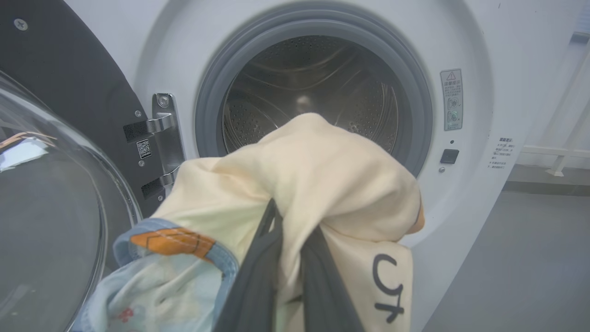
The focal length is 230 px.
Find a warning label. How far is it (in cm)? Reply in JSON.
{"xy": [451, 81], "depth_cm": 27.9}
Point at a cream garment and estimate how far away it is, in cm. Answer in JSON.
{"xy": [337, 183], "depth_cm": 8.2}
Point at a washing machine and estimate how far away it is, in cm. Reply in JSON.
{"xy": [150, 83], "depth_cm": 27.7}
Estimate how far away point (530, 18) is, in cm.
23.2
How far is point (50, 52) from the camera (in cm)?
15.7
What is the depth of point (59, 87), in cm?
16.6
